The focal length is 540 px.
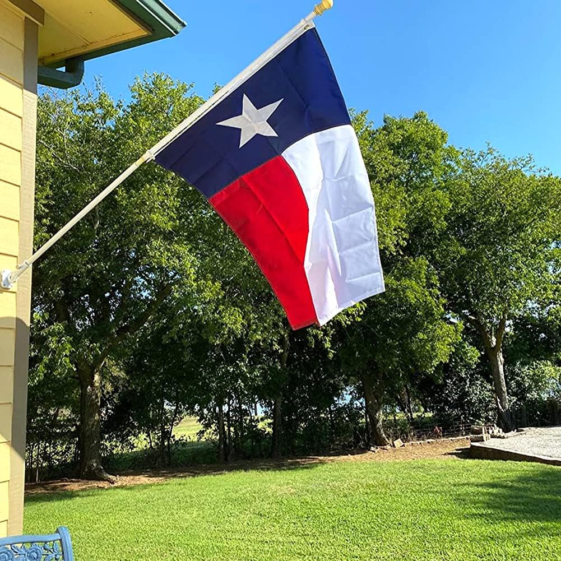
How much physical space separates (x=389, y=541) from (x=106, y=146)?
30.2ft

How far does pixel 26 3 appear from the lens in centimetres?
331

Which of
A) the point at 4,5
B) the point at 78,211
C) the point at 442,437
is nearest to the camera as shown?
the point at 4,5

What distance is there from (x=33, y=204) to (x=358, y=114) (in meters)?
15.3

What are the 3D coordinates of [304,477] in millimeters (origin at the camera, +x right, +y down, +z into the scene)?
(535, 4369, 12031)

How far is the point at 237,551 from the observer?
6.12m

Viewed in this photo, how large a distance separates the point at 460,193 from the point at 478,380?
308 inches

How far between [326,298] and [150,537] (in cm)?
501

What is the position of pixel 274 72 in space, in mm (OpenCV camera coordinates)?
(-40, -1361, 3545)

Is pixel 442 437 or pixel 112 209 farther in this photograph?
pixel 442 437

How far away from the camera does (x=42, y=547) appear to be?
266 cm

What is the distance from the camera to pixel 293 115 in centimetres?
365

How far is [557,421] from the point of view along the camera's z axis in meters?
22.2

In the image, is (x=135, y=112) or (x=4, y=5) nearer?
(x=4, y=5)

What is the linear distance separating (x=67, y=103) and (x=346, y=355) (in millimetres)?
10866

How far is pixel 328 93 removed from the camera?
146 inches

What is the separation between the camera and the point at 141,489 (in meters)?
11.8

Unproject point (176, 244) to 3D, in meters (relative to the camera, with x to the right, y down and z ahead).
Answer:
(-2.11, -0.74, 11.01)

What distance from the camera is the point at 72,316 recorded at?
12.7 meters

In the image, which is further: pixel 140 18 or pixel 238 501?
pixel 238 501

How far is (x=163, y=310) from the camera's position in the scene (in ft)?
46.3

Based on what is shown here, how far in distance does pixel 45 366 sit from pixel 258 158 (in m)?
9.03

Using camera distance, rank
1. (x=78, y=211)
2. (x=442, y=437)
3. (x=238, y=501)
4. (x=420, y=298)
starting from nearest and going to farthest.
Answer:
(x=238, y=501) → (x=78, y=211) → (x=420, y=298) → (x=442, y=437)
